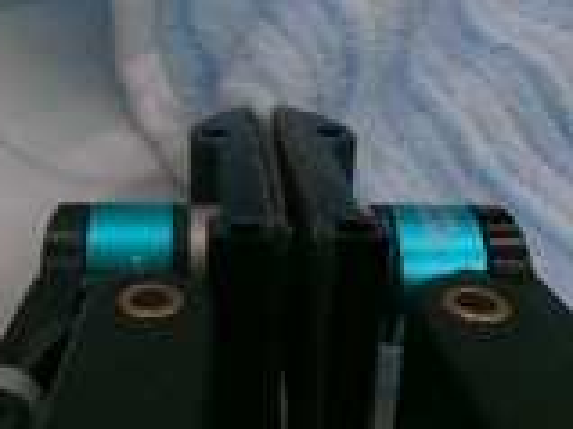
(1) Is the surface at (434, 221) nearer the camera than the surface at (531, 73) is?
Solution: yes
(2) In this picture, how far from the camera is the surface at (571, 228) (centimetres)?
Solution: approximately 11.4 centimeters
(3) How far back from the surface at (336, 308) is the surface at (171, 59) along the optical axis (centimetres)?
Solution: approximately 2.8 centimeters
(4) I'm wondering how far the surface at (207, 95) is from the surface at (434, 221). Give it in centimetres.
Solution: approximately 3.9 centimeters
